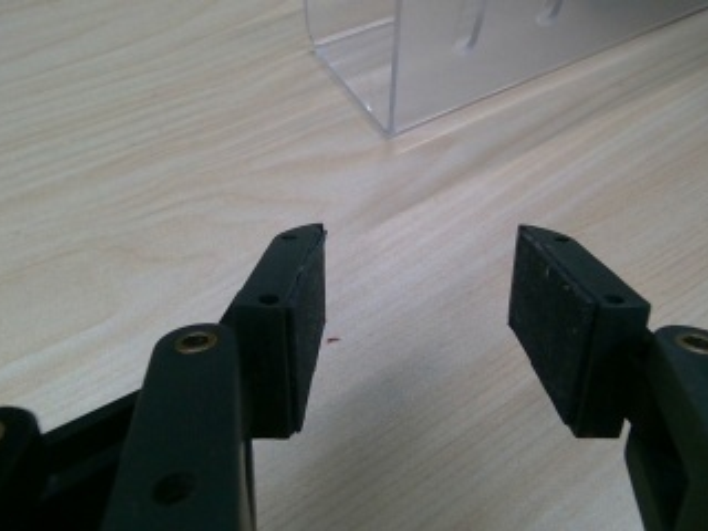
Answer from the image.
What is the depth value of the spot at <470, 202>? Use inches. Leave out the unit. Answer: 6.5
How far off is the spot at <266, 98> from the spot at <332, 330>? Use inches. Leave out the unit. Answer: 4.1
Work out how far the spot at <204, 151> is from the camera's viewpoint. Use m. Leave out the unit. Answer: 0.179
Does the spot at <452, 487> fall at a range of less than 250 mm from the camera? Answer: Yes
